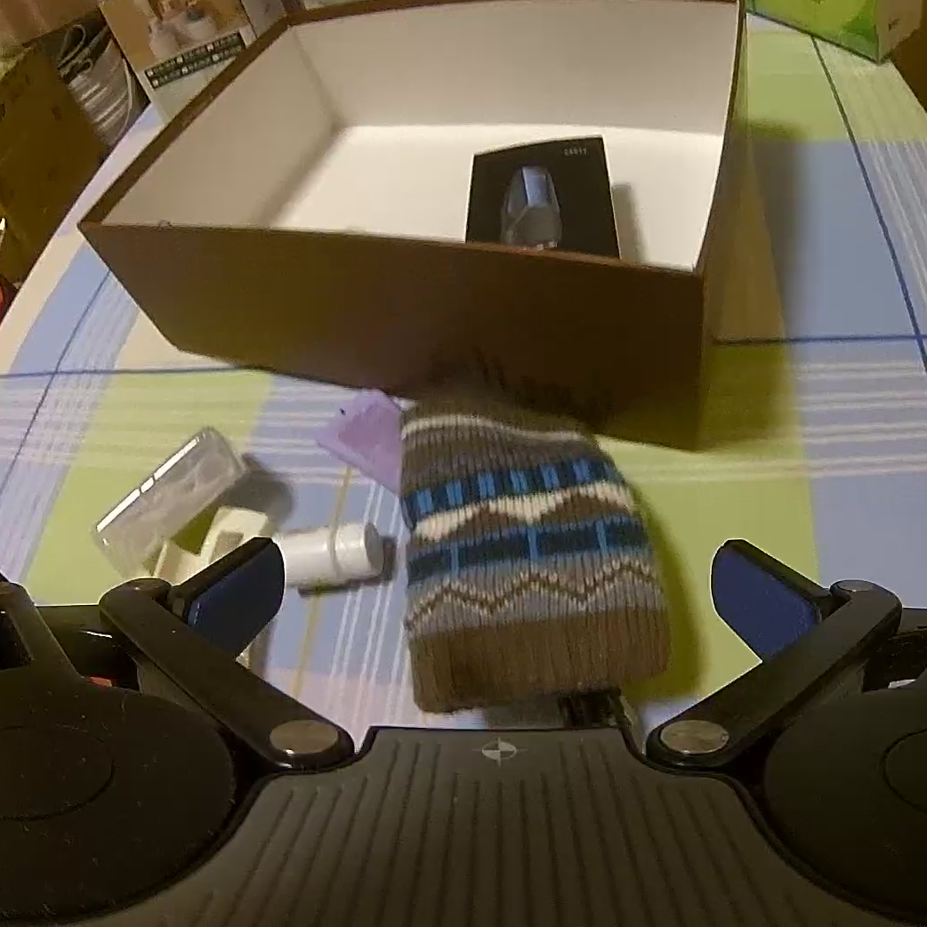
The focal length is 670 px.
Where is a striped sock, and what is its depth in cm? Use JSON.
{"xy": [532, 576], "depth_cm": 22.0}
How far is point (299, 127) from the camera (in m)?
0.49
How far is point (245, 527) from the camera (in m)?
0.29
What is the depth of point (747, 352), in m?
0.32
